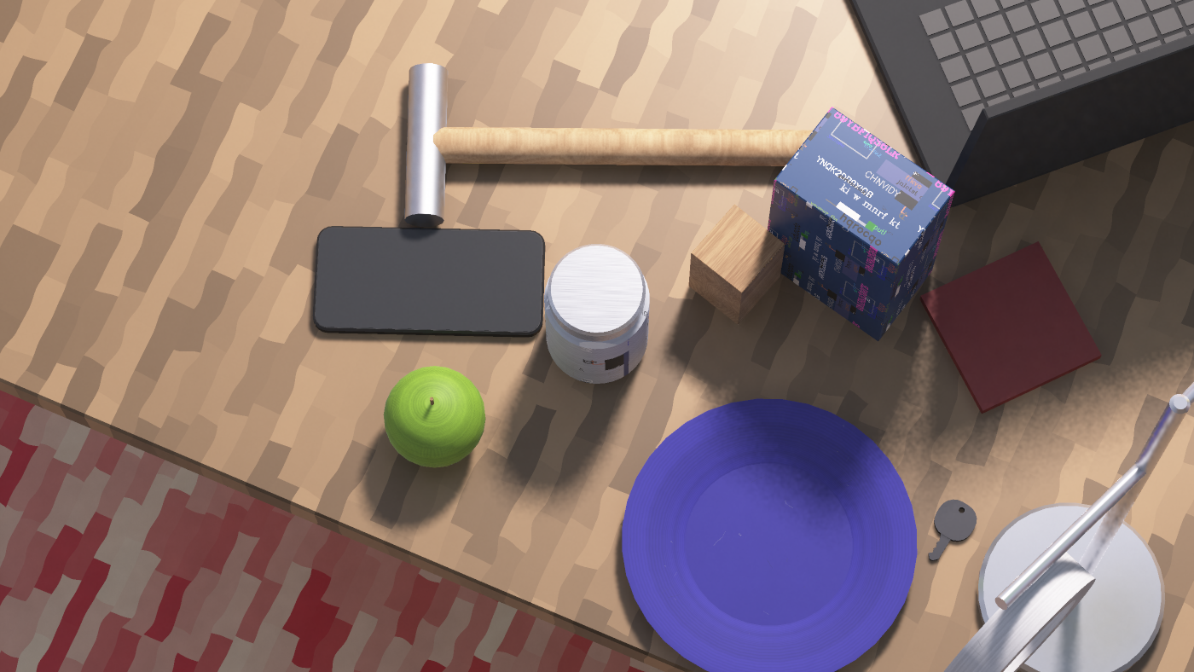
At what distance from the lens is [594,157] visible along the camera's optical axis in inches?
88.19

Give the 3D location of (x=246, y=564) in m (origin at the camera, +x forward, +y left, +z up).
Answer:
(3.089, 0.330, -0.215)

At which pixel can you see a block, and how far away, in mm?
(736, 264), 2165 mm

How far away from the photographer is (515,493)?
7.174ft

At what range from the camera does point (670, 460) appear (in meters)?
2.18

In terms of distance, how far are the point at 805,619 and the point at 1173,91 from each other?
1.389 feet

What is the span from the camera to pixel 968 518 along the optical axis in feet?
7.14

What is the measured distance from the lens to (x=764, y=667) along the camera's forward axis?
2136 millimetres

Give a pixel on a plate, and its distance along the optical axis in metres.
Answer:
[769, 539], 2.172 metres

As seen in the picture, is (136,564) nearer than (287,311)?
No

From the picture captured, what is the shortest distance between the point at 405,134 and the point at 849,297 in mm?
332

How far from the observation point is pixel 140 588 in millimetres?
3082

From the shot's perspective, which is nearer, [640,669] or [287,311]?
[287,311]

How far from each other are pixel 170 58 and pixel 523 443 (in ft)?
1.23

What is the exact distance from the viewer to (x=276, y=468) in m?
2.19

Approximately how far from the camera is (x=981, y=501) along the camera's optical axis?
218.4 centimetres

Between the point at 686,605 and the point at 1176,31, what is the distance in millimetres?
533

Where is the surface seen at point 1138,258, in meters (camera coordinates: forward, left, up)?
(2.237, -0.370, 0.053)
